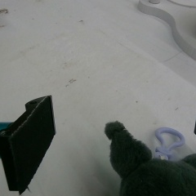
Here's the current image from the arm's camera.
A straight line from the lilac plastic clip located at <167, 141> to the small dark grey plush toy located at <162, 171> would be 6.6 cm long.
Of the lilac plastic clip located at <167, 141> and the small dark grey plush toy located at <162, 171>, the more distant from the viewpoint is the lilac plastic clip.
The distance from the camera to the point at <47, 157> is 15.9 cm.
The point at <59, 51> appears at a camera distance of 25.6 cm.
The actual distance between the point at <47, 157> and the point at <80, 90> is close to 8.3 cm.
